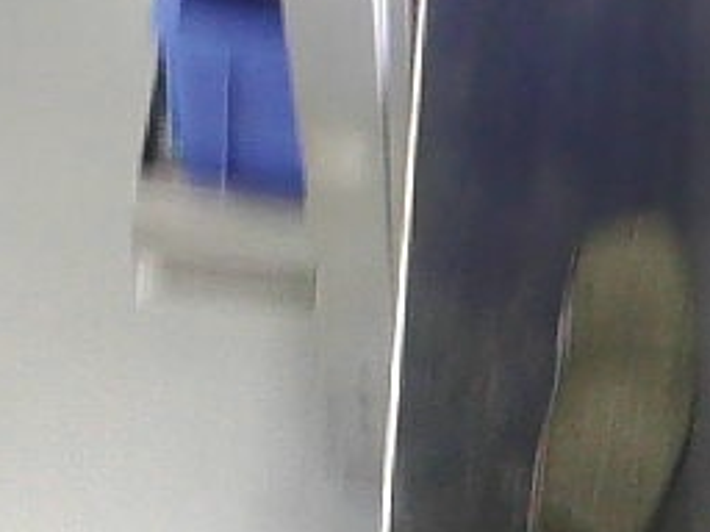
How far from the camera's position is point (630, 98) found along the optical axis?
38.8 centimetres

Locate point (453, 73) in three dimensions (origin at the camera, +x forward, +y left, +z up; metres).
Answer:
(0.400, -0.029, 0.056)

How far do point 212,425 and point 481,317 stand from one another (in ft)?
3.11

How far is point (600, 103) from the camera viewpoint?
38.8 cm

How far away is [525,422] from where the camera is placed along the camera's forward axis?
32.9cm

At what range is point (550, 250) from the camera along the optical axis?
358mm

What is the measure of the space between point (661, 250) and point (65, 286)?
1109 millimetres

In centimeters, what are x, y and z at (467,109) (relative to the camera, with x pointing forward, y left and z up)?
(39.1, -3.2, 4.5)

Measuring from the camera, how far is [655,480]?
0.31 m

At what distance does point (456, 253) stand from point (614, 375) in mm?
57

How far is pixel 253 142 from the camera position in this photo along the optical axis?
971 millimetres

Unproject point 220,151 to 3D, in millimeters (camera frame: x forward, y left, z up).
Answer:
(982, 95, 81)

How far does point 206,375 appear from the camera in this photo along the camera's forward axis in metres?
1.32

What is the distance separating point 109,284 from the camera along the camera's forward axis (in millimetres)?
1396

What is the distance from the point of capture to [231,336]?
1.35 m
